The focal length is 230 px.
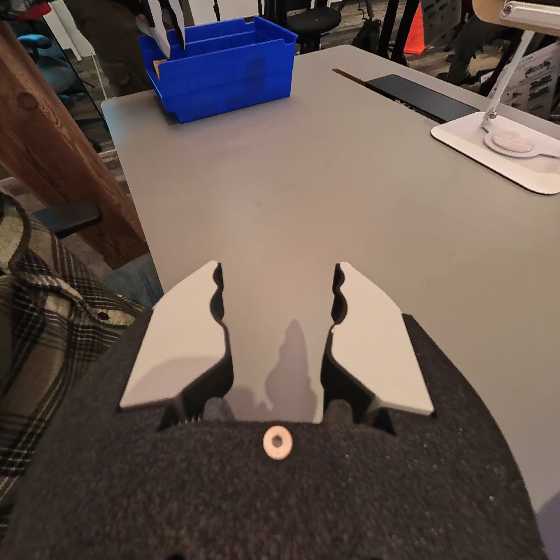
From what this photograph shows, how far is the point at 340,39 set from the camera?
3.262 m

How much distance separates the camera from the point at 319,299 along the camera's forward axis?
26.4 centimetres

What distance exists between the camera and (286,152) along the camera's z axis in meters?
0.429

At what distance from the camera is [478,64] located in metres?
2.451

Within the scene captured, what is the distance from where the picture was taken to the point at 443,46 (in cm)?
302.0

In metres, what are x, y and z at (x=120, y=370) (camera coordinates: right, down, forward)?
(-0.046, 0.026, 0.067)

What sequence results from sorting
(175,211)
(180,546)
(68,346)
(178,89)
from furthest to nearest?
1. (178,89)
2. (175,211)
3. (68,346)
4. (180,546)

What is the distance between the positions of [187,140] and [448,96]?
58.2cm

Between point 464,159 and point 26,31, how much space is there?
3056mm

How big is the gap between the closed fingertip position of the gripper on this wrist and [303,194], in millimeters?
255

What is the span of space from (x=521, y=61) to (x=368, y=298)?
1.867 m

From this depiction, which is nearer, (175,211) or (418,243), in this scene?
(418,243)

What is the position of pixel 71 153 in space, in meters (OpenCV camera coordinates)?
(-0.560, -0.339, 0.632)

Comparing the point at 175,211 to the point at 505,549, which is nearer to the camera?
the point at 505,549

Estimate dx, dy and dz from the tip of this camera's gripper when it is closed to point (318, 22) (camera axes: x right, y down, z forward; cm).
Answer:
(30.0, -201.8, 170.9)

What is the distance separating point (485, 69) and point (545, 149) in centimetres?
297.8

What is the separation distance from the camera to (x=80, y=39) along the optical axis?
3.142m

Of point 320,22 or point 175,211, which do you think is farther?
point 320,22

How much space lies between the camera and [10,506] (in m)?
0.171

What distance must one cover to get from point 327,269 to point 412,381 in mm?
225

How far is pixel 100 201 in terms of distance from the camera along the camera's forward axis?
2.456ft

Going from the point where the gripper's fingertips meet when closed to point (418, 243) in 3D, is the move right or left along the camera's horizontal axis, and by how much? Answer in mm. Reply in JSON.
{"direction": "right", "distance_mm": 179}

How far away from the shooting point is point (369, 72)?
2.046 ft

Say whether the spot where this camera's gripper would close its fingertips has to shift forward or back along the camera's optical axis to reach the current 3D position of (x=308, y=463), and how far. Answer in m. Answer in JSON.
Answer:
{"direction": "back", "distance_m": 0.098}

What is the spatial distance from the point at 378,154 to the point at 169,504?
49.6 cm

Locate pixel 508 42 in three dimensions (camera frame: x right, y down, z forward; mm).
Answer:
(2499, -2598, 2566)

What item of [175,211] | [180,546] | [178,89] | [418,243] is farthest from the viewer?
[178,89]
